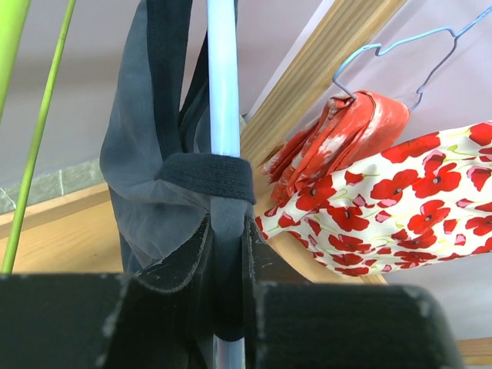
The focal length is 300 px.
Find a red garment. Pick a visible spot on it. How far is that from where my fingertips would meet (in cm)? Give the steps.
Where the fingertips would meet: pixel (233, 222), depth ≈ 14.9 cm
Red garment: pixel (352, 131), depth ≈ 42.9 cm
Forward = object depth − fingertip depth = 42.9 − 14.9 = 28.0 cm
Right of the fingertips ≈ 16.0 cm
Down from the fingertips ≈ -9.7 cm
Distance = √(forward² + right² + down²) = √(28.0² + 16.0² + (-9.7)²) = 33.7 cm
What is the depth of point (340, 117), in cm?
41.3
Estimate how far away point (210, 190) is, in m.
0.126
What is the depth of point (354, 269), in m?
0.556
